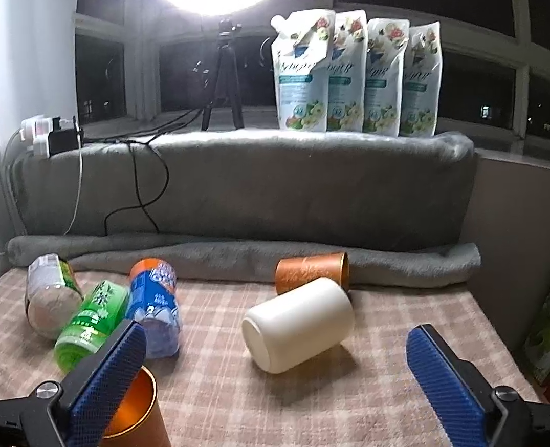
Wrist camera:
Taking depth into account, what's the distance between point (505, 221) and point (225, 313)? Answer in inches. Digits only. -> 18.2
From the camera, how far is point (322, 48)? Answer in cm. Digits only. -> 45.4
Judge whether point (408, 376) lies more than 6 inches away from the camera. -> yes
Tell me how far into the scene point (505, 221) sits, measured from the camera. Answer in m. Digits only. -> 0.423
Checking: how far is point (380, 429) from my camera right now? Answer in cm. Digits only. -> 21.7
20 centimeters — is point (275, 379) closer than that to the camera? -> no
